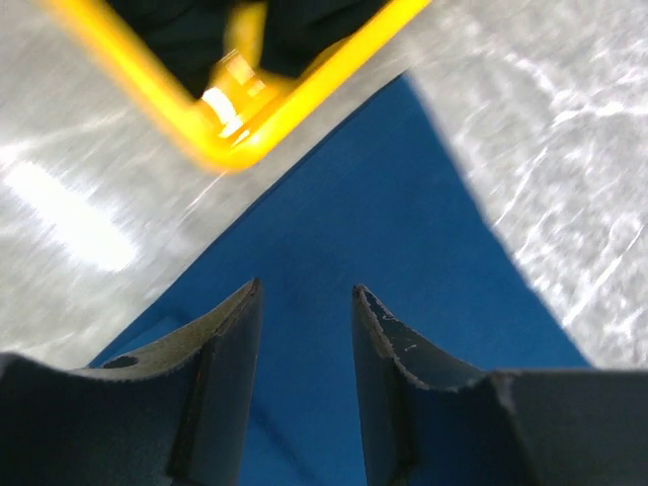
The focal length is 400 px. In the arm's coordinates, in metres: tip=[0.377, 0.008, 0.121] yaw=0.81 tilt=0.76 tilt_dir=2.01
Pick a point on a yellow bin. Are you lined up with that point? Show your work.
Yellow bin: at (250, 106)
Going straight down, the gripper lands at: (258, 243)
Gap right in the picture ≈ -0.004 m
Gap up in the picture ≈ 0.081 m
Picture right, in the arm's axes = (cos(yaw), sin(yaw)) = (cos(0.81), sin(0.81)) = (0.689, 0.724)
Picture up, in the arm's axes = (-sin(yaw), cos(yaw)) = (-0.724, 0.689)
Move = gap right · picture right + gap up · picture up = -0.004 · (0.689, 0.724) + 0.081 · (-0.724, 0.689) = (-0.061, 0.053) m
Goal = tip + move = (0.377, 0.008) + (-0.061, 0.053) = (0.316, 0.061) m
Length of the move = √((-0.061)² + 0.053²) = 0.081 m
Lined up (within 0.02 m)? 0.081 ≥ 0.02, so no
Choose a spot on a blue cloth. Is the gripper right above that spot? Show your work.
Blue cloth: at (377, 212)
Going straight down, the gripper lands at: (258, 243)
Gap right in the picture ≈ 0.079 m
Gap up in the picture ≈ 0.019 m
Picture right, in the arm's axes = (cos(yaw), sin(yaw)) = (cos(0.81), sin(0.81)) = (0.689, 0.724)
Picture up, in the arm's axes = (-sin(yaw), cos(yaw)) = (-0.724, 0.689)
Move = gap right · picture right + gap up · picture up = 0.079 · (0.689, 0.724) + 0.019 · (-0.724, 0.689) = (0.041, 0.070) m
Goal = tip + move = (0.377, 0.008) + (0.041, 0.070) = (0.418, 0.078) m
Length of the move = √(0.041² + 0.070²) = 0.081 m
Lined up (within 0.02 m)? 0.081 ≥ 0.02, so no
